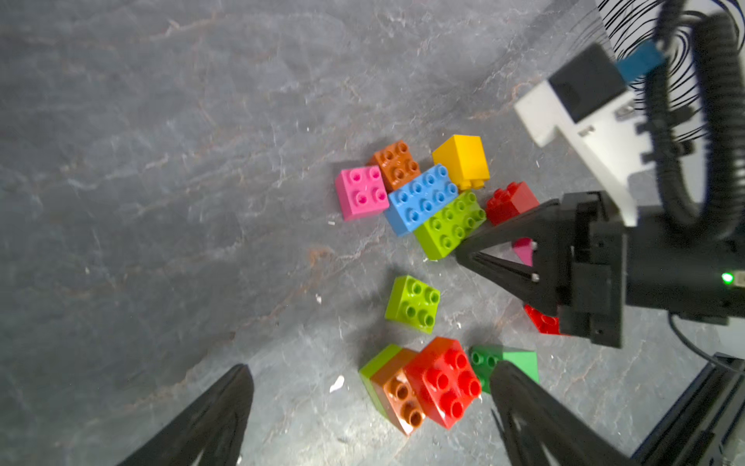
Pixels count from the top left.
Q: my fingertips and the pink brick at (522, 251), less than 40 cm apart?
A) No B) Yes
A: B) Yes
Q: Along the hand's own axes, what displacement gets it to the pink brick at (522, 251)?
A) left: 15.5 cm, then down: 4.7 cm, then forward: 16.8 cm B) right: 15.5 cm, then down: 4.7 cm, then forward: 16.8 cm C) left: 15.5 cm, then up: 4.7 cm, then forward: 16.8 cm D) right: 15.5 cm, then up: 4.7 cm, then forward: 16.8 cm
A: B) right: 15.5 cm, then down: 4.7 cm, then forward: 16.8 cm
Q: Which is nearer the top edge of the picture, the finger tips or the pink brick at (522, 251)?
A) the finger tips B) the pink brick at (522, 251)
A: B) the pink brick at (522, 251)
